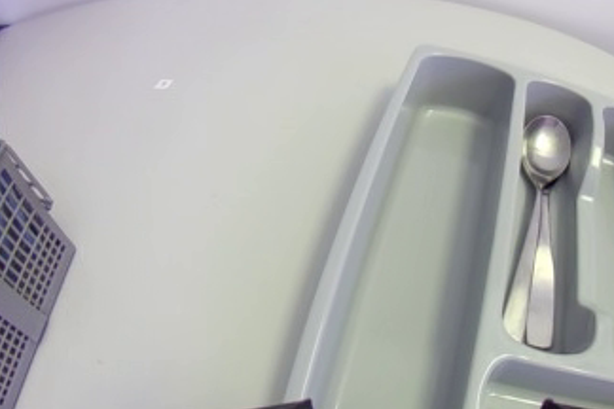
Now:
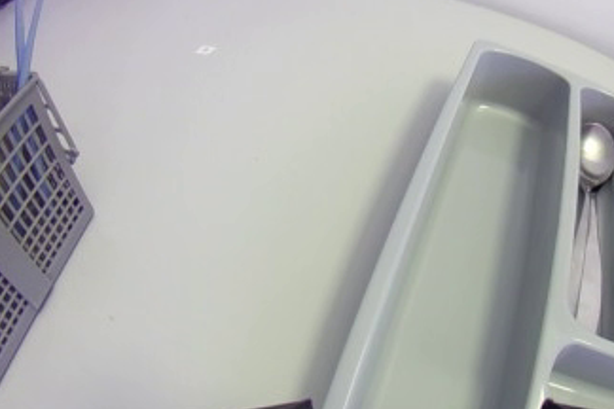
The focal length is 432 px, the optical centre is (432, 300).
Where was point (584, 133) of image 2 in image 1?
[533, 129]
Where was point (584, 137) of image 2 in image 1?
[533, 133]
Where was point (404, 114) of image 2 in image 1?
[354, 127]
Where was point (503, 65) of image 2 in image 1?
[446, 67]
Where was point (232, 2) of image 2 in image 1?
[189, 25]
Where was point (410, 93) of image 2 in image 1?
[360, 104]
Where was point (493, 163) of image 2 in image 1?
[442, 169]
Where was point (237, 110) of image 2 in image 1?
[195, 142]
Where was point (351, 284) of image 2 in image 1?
[303, 308]
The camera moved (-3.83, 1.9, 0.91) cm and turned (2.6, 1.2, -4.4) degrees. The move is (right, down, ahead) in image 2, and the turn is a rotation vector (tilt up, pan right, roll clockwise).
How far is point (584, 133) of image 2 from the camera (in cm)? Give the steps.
Same point in image 1: (533, 129)
Lens distortion: too large to triangulate
Estimated depth ≈ 31.9 cm
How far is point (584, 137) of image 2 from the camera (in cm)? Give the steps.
Same point in image 1: (533, 133)
Lens distortion: too large to triangulate
Estimated depth ≈ 31.8 cm
